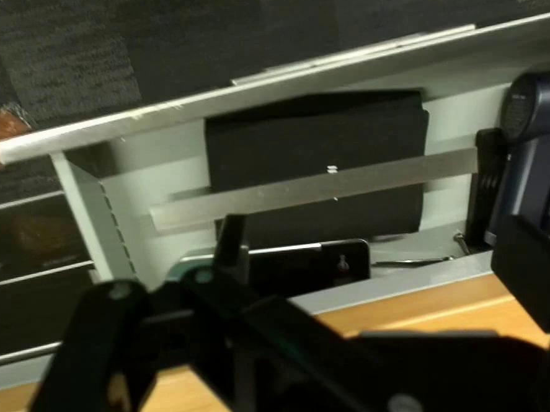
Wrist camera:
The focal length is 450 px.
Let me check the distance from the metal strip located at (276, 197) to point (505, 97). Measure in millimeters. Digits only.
271
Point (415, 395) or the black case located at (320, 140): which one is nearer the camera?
point (415, 395)
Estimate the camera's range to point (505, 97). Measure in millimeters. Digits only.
485
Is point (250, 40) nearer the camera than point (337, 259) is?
no
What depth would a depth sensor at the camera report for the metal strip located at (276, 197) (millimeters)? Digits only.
469
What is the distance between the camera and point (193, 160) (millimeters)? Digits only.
453
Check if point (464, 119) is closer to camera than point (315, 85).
no
